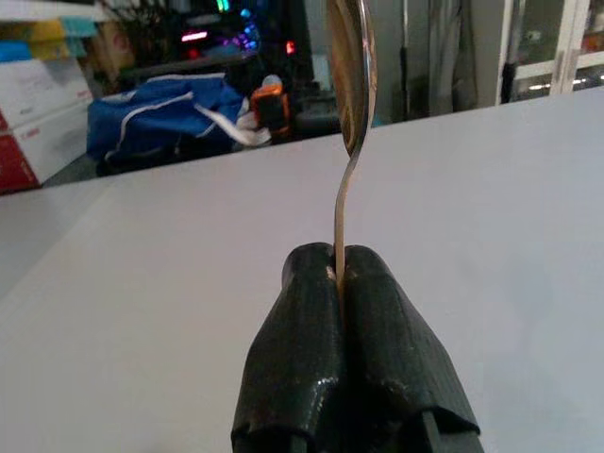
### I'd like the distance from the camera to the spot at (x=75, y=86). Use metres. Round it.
That's 0.85 m.

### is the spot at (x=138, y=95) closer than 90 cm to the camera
yes

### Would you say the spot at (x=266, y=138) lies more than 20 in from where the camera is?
yes

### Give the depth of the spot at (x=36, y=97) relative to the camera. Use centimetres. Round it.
Depth: 71 cm.

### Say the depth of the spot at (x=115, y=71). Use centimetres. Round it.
97 cm from the camera.

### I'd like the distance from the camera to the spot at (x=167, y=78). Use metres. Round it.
It's roughly 0.84 m from the lens.

